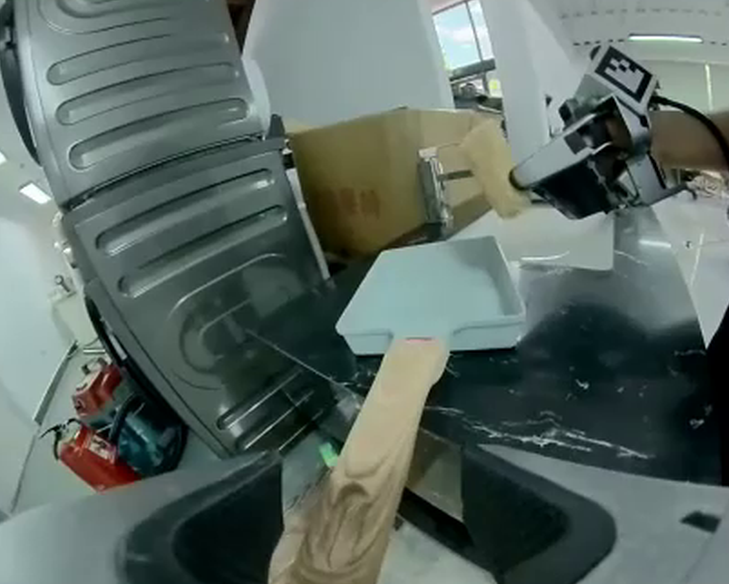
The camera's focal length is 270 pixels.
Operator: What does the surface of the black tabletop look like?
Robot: It's glossy black with white marble-like veins.
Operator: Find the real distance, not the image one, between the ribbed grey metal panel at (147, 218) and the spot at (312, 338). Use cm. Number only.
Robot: 44.5
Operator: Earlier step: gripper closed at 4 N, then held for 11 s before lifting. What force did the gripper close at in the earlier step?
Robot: The gripper closed at 4 N.
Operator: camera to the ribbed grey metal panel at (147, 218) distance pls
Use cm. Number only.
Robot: 46.0
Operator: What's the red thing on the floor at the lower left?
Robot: A fire extinguisher
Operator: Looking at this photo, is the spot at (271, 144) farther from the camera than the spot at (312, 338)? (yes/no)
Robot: Yes.
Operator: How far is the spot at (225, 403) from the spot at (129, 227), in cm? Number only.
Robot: 46.6
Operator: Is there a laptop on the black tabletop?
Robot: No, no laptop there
